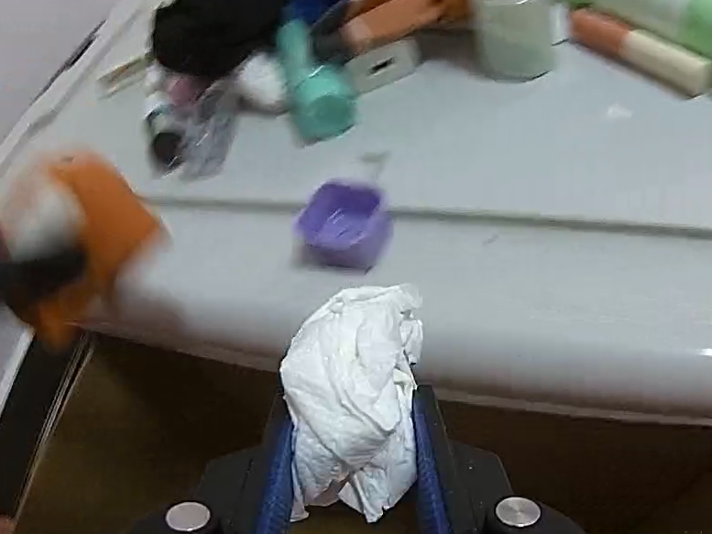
**Question:** Would the teal bottle located at (319, 87) have to move rightward in the image to sit directly above or below the white jar?
**Answer:** yes

**Question:** If the items were listed from top to bottom as they appear in the image, would the white jar come before the crumpled white tissue?
**Answer:** yes

**Question:** If the photo were rotated 90 degrees clockwise, which would be further left: the crumpled white tissue or the teal bottle located at (319, 87)?
**Answer:** the crumpled white tissue

**Question:** If the photo were rotated a quarter turn clockwise, would the white jar end up nearer the bottom or top?
**Answer:** bottom

**Question:** If the camera moved only as far as the teal bottle located at (319, 87) is away, would it still fall short of the crumpled white tissue?
**Answer:** no

**Question:** Suppose the image is mirrored so that its left and right trade places. Is the orange cloth located at (94, 224) then on the right or left side?
**Answer:** right

